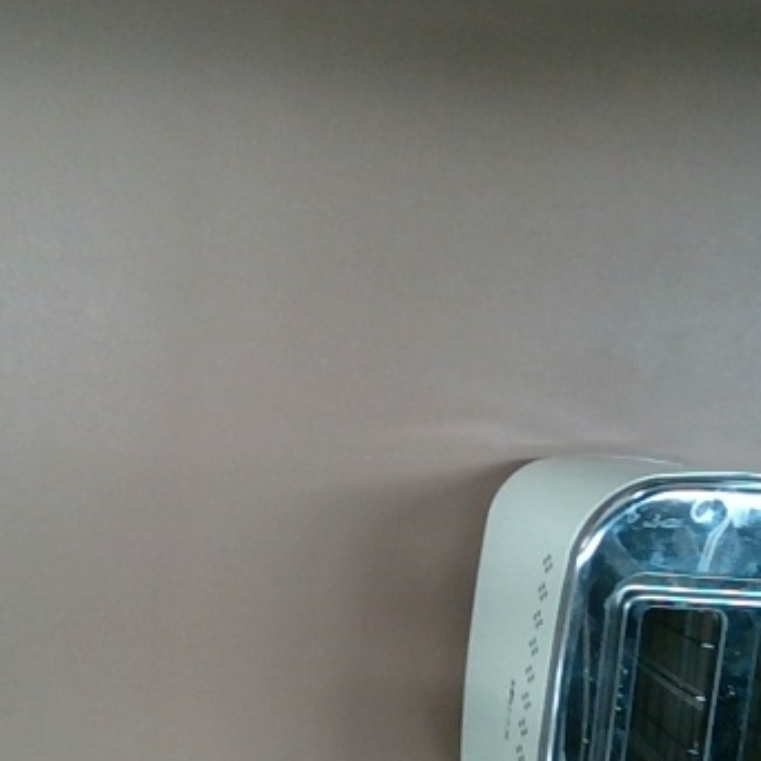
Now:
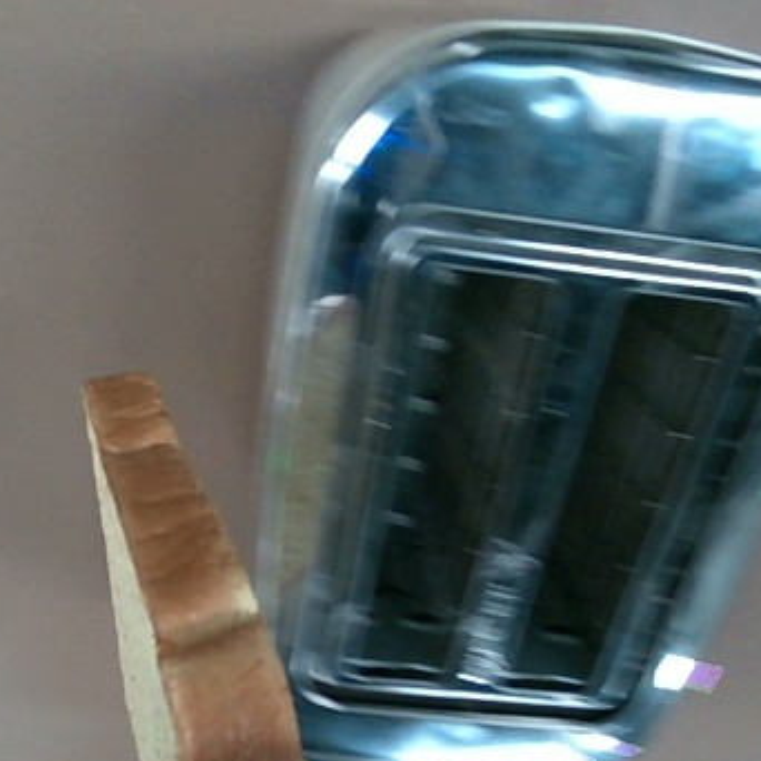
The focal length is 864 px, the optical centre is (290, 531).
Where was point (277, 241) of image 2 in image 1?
[464, 593]
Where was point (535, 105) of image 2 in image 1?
[697, 515]
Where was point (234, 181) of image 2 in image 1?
[433, 555]
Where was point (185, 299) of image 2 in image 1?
[397, 638]
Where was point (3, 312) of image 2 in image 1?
[262, 654]
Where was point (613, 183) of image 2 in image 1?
[748, 554]
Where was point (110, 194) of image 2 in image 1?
[345, 568]
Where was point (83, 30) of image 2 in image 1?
[333, 467]
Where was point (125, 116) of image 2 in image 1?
[359, 517]
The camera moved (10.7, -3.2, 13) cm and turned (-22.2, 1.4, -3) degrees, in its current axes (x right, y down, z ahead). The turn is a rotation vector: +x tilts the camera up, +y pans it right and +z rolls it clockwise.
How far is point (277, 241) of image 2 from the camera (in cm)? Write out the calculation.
In image 1: (464, 593)
Lens distortion: small
With the camera's turn undone = (464, 593) rotated by (22.2, -1.4, 3) degrees = (455, 259)
Shift in x = 455 − 277 = 178 px
Pixels from centre = 455 − 290 = 165 px
Depth = (focal length × move right − pixels from centre × move ahead) ÷ shift = (864 × 10.7 − 165 × 13) ÷ 178 = (9244.8 − 2145) ÷ 178 = 7099.8 ÷ 178 = 39.9 cm
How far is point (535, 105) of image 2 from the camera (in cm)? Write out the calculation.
In image 1: (697, 515)
Lens distortion: small
With the camera's turn undone = (697, 515) rotated by (22.2, -1.4, 3) degrees = (713, 186)
Shift in x = 713 − 535 = 178 px
Pixels from centre = 713 − 290 = 423 px
Depth = (focal length × move right − pixels from centre × move ahead) ÷ shift = (864 × 10.7 − 423 × 13) ÷ 178 = (9244.8 − 5499) ÷ 178 = 3745.8 ÷ 178 = 21.0 cm
